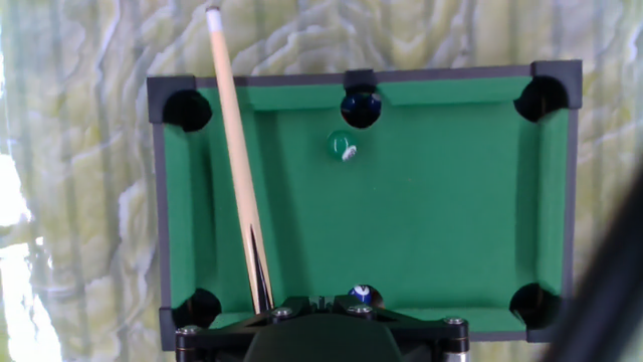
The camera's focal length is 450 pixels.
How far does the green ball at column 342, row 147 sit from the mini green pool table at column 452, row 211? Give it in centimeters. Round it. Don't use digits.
Eleven centimetres
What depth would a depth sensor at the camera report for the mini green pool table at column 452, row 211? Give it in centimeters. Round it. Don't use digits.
Thirty-nine centimetres
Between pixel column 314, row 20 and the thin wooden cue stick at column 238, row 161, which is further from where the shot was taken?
Pixel column 314, row 20
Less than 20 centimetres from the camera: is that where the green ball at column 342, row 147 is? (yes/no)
No
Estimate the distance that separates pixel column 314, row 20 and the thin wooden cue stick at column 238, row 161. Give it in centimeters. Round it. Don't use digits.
Seventeen centimetres
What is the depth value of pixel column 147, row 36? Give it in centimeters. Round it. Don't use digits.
Forty-four centimetres
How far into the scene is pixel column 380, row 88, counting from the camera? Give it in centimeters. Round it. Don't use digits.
Thirty-seven centimetres
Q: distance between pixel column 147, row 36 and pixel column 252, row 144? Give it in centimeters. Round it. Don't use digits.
Sixteen centimetres
